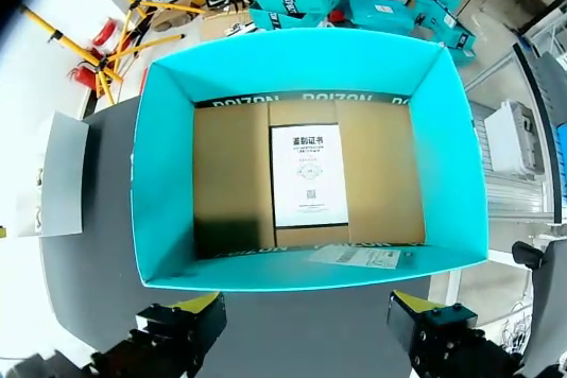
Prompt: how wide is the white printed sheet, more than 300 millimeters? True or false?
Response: false

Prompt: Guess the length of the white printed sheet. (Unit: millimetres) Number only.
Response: 167

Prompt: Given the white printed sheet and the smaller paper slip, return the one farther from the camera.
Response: white printed sheet

